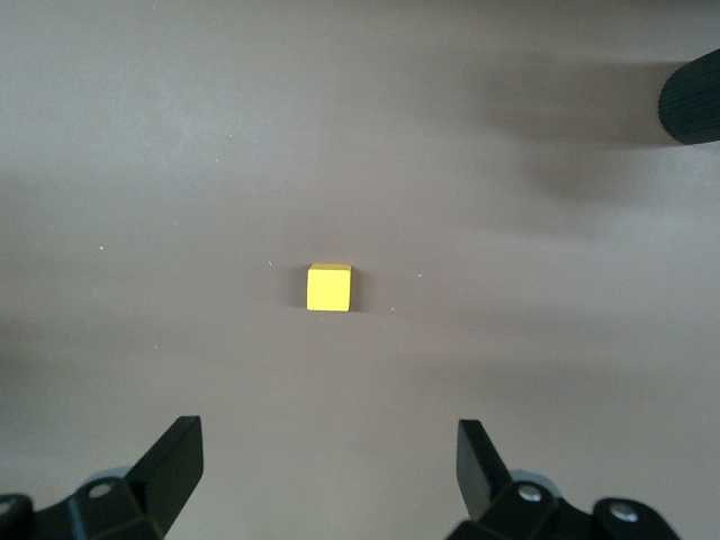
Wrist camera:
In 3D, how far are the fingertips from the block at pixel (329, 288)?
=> 344 mm, roughly.
